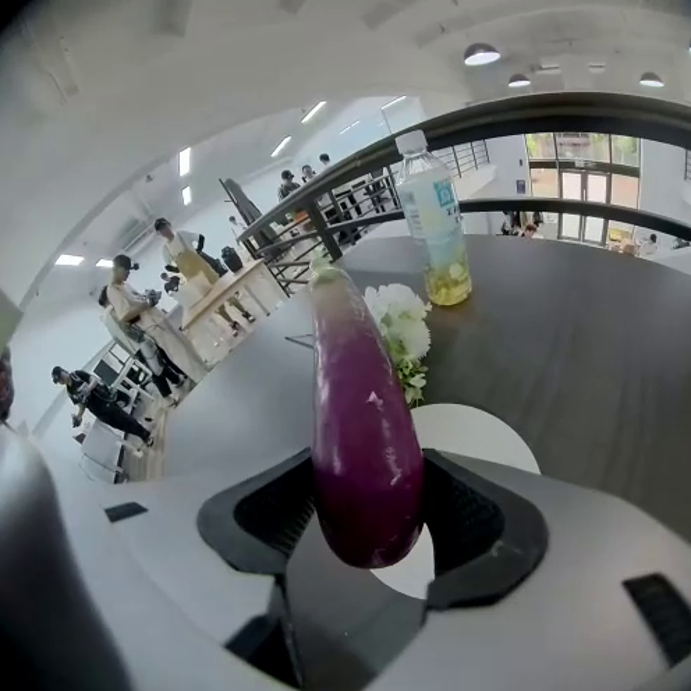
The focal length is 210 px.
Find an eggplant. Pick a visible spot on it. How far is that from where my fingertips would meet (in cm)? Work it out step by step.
Where the fingertips would meet: at (354, 452), depth ~ 10.7 cm
Eggplant: at (367, 454), depth ~ 7.2 cm
Ahead = object depth - fingertip depth = 7.2 - 10.7 = -3.5 cm
Right of the fingertips ~ 0.7 cm
Down from the fingertips ~ -1.7 cm
Total distance = sqrt(ahead**2 + right**2 + down**2) = sqrt((-3.5)**2 + 0.7**2 + (-1.7)**2) = 4.0 cm
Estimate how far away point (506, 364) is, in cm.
19.9
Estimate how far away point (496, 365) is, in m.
0.203
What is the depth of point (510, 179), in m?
3.631
